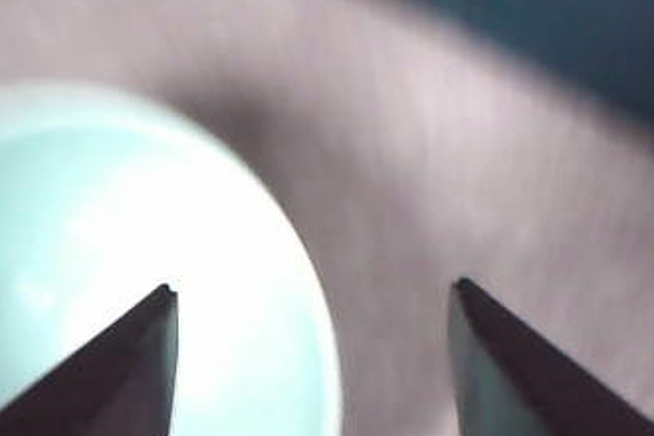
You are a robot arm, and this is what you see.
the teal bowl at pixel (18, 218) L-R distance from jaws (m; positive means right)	-0.07
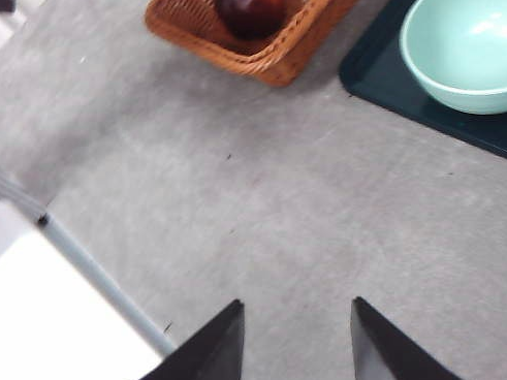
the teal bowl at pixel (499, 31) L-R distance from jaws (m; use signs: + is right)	0.16
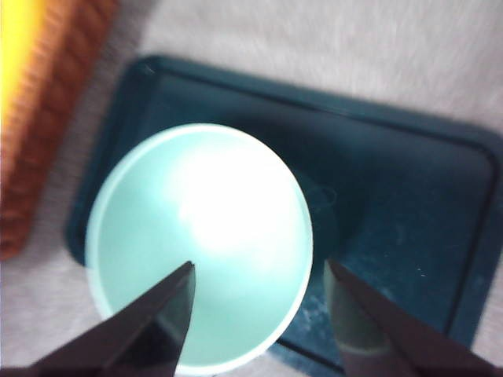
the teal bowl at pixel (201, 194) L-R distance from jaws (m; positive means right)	-0.04
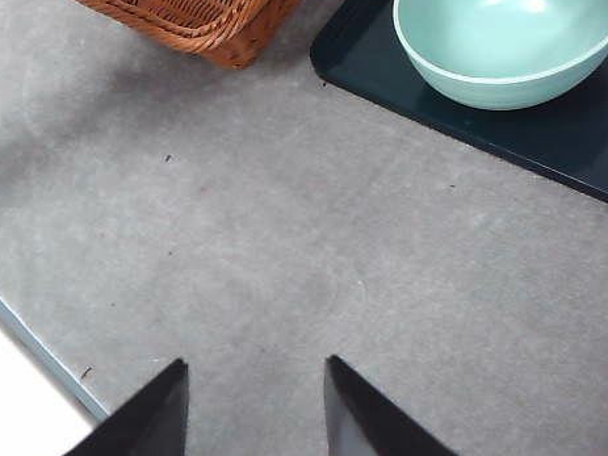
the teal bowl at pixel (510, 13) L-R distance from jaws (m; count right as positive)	0.16
